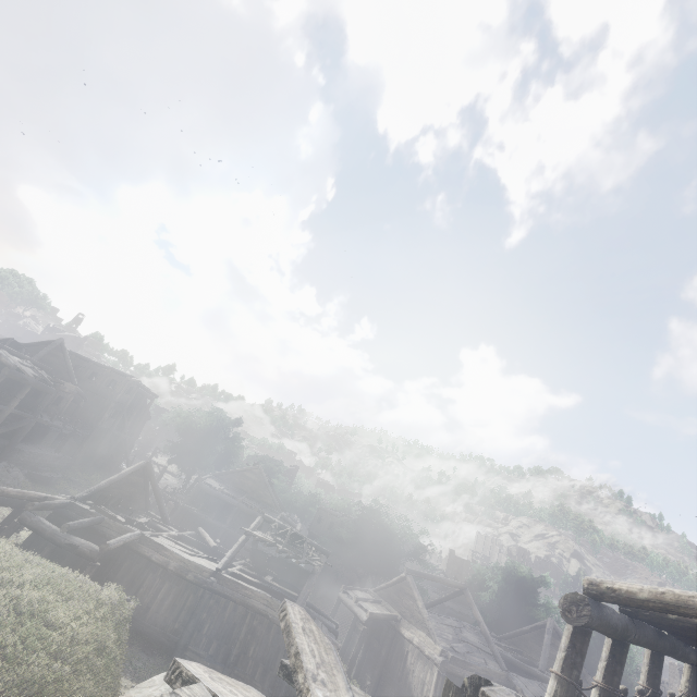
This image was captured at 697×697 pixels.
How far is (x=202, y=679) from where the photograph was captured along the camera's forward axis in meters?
2.39

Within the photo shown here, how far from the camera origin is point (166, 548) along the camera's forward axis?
18156 mm

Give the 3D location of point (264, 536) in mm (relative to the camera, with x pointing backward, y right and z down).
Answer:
(-21297, -5158, 11480)

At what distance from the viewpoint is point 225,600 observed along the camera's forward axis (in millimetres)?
17156

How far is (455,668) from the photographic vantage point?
19.4m

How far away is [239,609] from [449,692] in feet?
59.9

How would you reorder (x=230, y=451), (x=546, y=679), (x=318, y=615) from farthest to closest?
(x=230, y=451)
(x=546, y=679)
(x=318, y=615)

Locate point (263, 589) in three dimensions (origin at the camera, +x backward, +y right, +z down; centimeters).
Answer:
(-1927, -473, 1334)

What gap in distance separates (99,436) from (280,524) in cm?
2877

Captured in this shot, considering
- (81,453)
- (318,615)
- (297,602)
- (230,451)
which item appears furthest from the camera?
(230,451)

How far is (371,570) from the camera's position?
37062 millimetres

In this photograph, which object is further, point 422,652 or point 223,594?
point 422,652

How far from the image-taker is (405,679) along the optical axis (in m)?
20.5

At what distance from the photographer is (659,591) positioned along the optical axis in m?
6.48

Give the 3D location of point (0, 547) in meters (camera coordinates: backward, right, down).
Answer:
(-9.97, -9.95, 5.69)

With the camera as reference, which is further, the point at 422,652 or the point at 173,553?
the point at 422,652

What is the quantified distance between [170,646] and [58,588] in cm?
951

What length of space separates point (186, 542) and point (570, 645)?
950 inches

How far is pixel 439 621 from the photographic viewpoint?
21.6 meters

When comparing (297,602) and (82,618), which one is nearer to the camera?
(82,618)

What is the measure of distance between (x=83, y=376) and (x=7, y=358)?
48.2ft

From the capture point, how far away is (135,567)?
57.8ft

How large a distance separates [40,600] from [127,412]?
1546 inches
